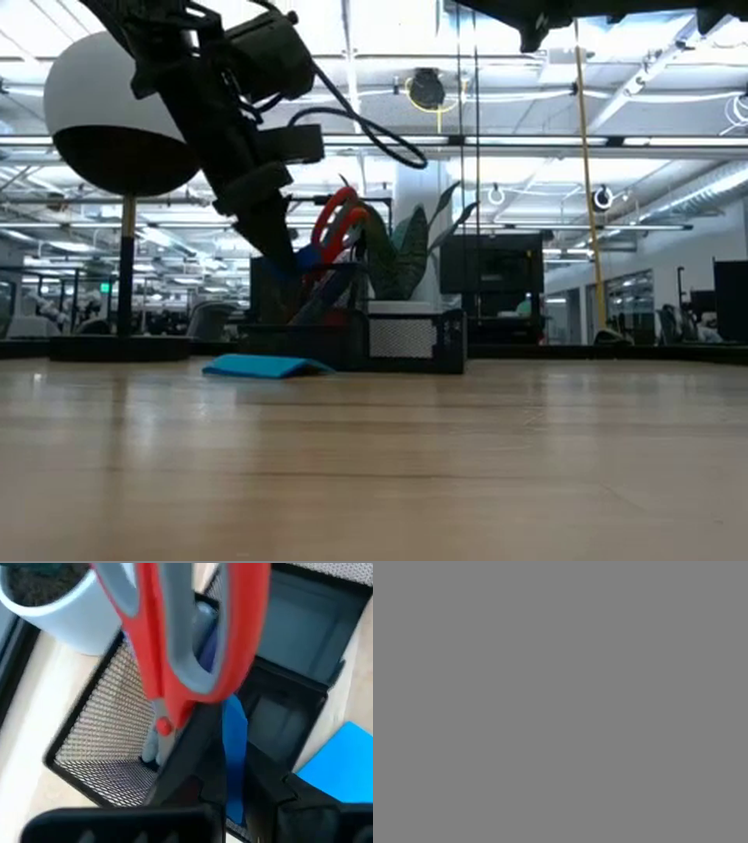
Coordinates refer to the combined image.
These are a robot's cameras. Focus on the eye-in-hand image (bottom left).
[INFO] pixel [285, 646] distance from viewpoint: 7.6 in
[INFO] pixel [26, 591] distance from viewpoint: 7.7 in
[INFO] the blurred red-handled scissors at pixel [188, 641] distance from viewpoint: 3.2 in
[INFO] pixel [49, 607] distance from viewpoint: 7.1 in
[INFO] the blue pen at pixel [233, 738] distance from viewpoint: 3.4 in
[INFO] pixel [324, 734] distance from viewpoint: 6.9 in
